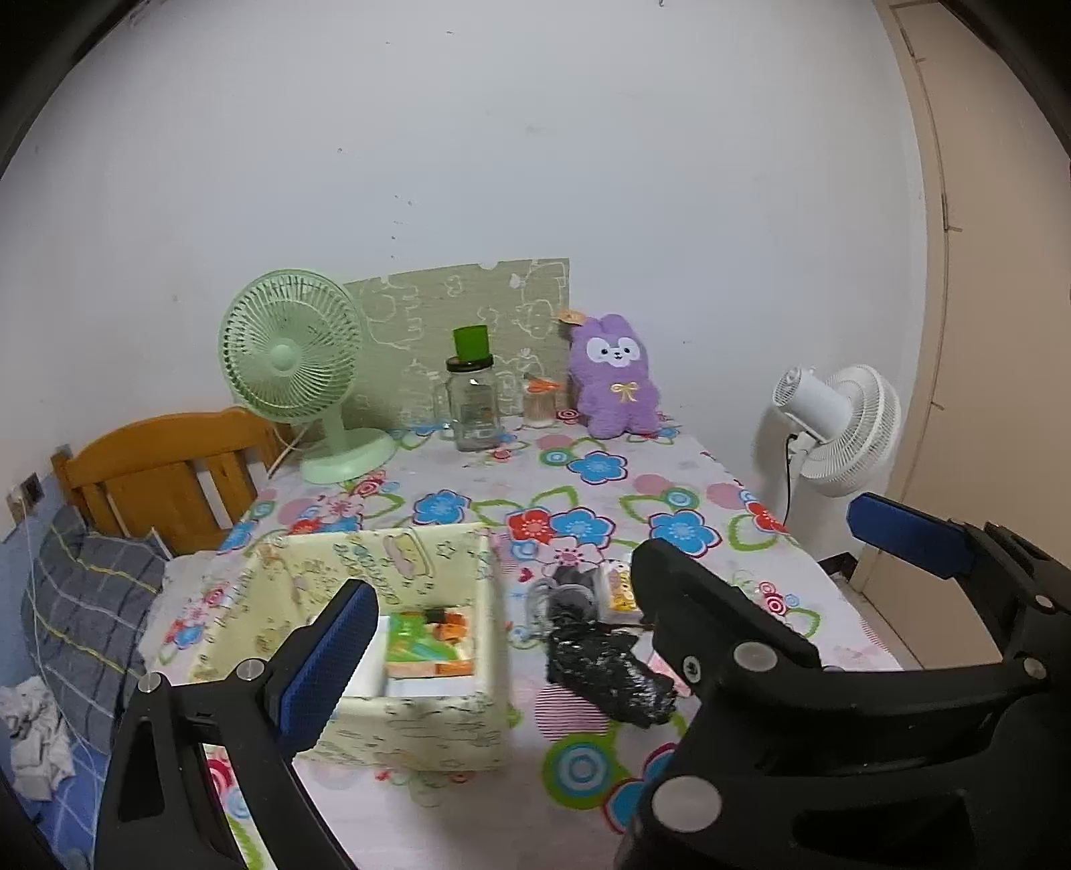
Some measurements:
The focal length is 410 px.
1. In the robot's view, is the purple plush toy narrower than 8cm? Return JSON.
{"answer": false}
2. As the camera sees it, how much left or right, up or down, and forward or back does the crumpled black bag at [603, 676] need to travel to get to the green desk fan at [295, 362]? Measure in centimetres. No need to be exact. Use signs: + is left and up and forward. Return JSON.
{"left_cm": 35, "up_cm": 27, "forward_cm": 19}
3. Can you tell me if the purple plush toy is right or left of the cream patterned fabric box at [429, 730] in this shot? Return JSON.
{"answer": "right"}
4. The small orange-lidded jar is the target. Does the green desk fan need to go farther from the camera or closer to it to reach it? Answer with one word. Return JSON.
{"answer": "farther"}
